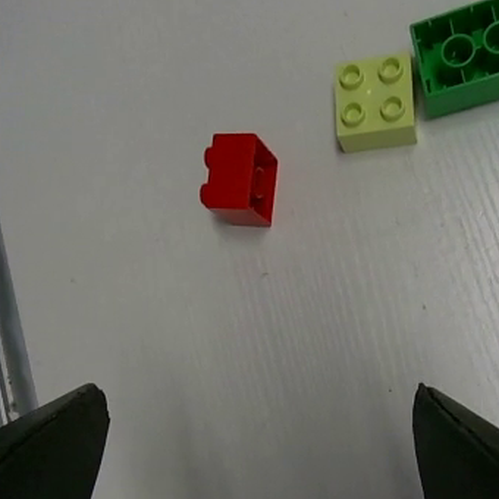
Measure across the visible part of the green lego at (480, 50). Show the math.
Physical size: about 3.6 cm
Edge pixels: (466, 7), (496, 98)
Apparent size = sqrt((496 - 466)^2 + (98 - 7)^2) = 96 px
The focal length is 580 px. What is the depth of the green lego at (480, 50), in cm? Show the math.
Depth = focal length * physical size / apparent size = 580 * 3.6 / 96 = 21.8 cm
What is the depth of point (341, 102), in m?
0.24
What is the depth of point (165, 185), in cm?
28.0
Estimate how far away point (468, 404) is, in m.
0.23
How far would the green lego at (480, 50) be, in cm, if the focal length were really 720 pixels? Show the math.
Depth = focal length * physical size / apparent size = 720 * 3.6 / 96 = 27.0 cm
